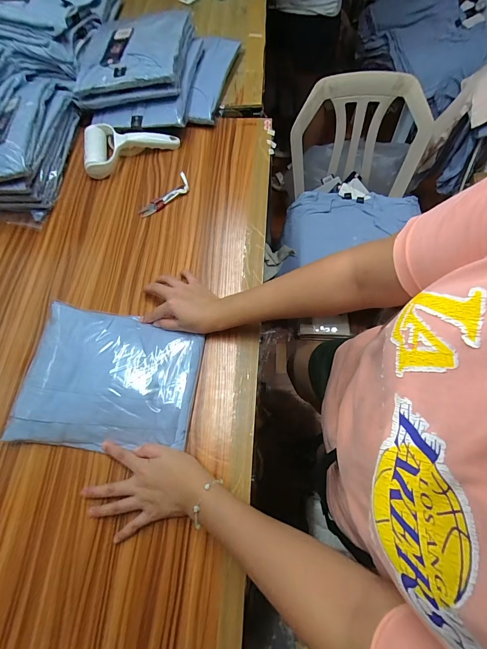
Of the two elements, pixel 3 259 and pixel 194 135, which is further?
pixel 194 135

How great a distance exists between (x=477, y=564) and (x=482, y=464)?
45mm

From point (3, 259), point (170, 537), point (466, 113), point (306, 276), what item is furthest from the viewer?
point (466, 113)

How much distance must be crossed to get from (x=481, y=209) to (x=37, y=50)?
2.699 ft

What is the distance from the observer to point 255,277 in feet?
1.821

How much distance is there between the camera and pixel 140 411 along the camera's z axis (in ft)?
1.541

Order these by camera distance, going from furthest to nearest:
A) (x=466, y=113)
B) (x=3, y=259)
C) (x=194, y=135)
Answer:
(x=466, y=113) > (x=194, y=135) > (x=3, y=259)

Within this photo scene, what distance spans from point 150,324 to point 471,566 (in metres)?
0.474

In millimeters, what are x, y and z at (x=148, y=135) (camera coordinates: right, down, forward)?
(-193, -391, 652)

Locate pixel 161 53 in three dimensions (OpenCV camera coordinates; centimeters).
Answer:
(-16.2, -53.7, 61.7)

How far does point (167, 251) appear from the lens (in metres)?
0.591

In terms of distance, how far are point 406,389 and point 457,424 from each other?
40 mm

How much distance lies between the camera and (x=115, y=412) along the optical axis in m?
0.468

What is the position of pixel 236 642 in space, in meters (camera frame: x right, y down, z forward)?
(-0.007, 0.374, 0.395)

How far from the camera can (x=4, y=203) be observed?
2.028ft

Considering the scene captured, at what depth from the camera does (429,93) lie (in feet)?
4.452

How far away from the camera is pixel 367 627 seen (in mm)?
248

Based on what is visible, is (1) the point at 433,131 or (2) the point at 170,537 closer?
(2) the point at 170,537

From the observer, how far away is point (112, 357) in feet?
1.592

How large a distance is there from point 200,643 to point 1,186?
2.433 ft

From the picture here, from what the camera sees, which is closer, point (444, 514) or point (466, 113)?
point (444, 514)

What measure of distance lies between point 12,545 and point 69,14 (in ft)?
3.093

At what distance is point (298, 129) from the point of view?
968 millimetres
